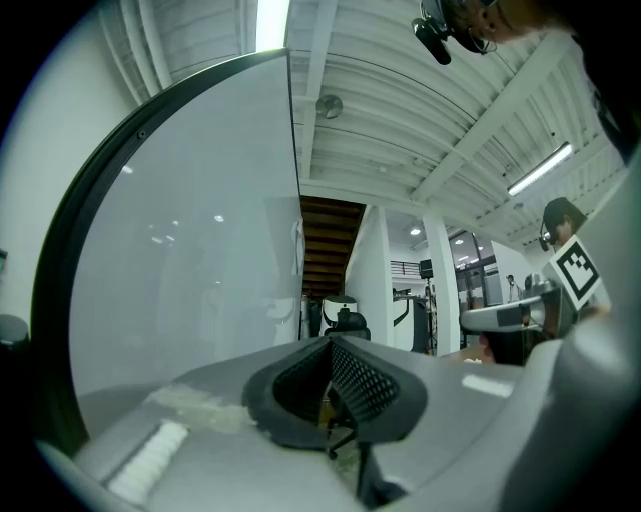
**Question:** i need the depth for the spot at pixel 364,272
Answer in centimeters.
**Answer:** 233.9cm

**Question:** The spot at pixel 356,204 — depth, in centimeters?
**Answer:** 222.0cm

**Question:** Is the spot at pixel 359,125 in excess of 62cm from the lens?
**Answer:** yes

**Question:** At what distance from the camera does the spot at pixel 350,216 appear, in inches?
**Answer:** 94.8in

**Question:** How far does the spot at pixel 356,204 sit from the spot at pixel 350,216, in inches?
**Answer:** 9.6in

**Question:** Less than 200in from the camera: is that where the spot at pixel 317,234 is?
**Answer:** yes

